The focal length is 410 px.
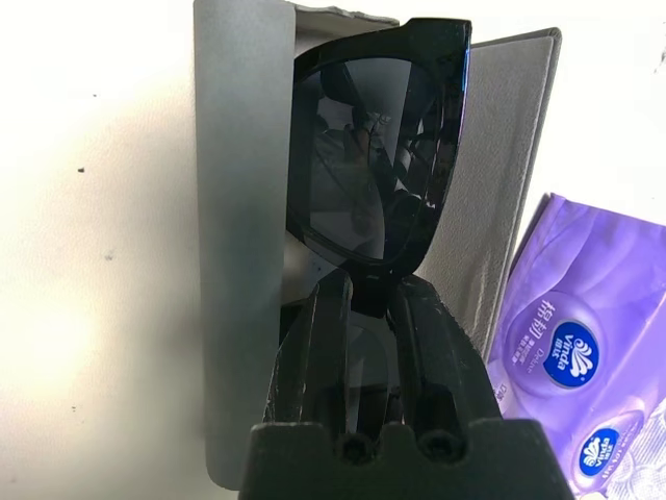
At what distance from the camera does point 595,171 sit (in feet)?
0.69

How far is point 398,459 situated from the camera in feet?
0.19

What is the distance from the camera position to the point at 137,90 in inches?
4.45

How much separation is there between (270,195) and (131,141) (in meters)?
0.04

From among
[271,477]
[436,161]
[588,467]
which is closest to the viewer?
[271,477]

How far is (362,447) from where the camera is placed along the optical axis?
6.2cm

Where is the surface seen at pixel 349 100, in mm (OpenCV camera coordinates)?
(6, -40, 110)

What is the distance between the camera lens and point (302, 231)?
0.413 ft

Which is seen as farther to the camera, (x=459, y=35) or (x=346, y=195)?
(x=346, y=195)

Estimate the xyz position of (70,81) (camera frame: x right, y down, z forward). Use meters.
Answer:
(-0.067, -0.044, 0.106)

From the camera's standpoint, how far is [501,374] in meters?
0.19

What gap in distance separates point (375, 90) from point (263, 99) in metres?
0.03

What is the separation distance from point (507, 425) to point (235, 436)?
9.7 cm

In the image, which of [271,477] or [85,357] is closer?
[271,477]

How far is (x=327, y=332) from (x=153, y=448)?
0.10 meters

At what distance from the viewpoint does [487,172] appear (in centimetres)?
12.7

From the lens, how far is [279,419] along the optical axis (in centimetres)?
7.8
